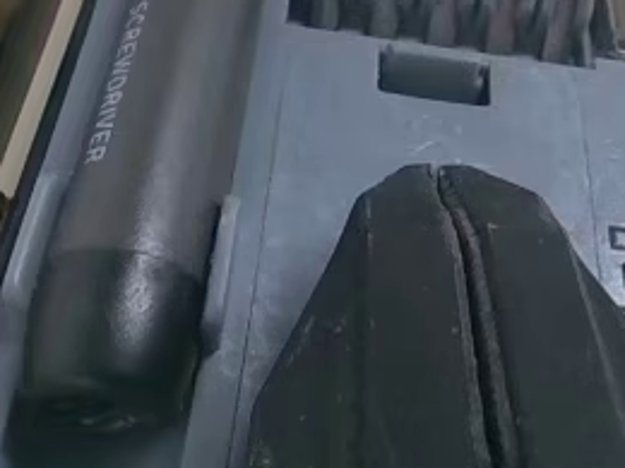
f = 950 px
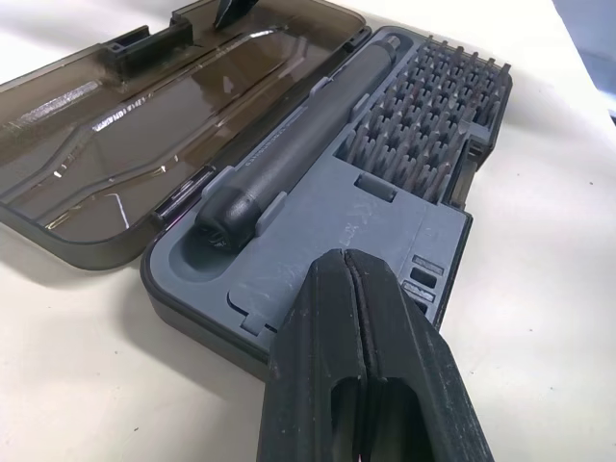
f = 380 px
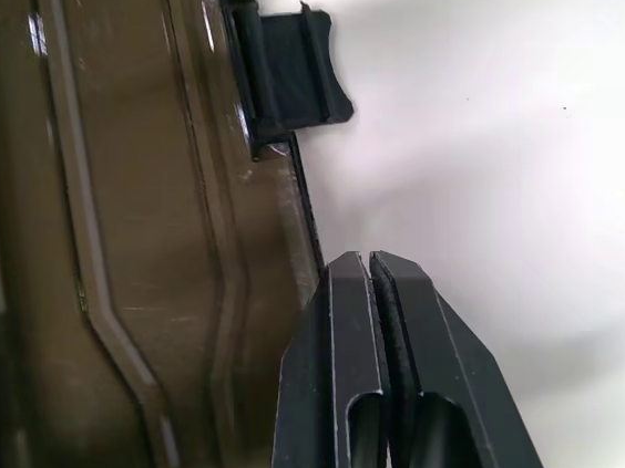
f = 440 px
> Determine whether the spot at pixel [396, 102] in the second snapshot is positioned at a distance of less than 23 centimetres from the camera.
yes
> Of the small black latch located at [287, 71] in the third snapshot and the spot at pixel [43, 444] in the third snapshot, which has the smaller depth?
the spot at pixel [43, 444] in the third snapshot
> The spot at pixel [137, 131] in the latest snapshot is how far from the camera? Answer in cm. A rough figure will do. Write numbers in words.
eleven centimetres
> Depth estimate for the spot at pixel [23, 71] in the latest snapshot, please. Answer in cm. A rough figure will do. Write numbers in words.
eleven centimetres
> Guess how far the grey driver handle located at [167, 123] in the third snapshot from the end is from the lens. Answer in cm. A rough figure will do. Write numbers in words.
ten centimetres
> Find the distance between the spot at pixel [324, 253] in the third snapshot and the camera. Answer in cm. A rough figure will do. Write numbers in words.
eleven centimetres
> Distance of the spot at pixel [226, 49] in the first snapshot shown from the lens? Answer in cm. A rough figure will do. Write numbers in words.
eleven centimetres
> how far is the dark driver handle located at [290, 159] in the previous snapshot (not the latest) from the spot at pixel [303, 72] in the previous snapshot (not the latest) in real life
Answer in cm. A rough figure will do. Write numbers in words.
eight centimetres
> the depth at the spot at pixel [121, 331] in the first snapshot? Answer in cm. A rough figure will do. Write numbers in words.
nine centimetres
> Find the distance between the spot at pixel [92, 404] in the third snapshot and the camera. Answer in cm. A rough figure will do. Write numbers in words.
nine centimetres
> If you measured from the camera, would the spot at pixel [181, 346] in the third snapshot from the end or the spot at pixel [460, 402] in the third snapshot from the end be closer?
the spot at pixel [460, 402] in the third snapshot from the end
